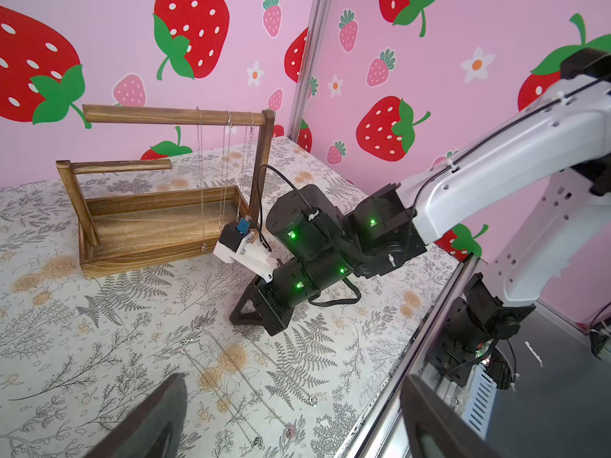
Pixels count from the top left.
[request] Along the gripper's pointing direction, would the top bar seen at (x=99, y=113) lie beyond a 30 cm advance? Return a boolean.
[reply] False
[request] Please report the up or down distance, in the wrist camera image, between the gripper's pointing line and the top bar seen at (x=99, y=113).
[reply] Offset is 7.5 cm up.
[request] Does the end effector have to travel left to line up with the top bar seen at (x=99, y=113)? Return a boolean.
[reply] True
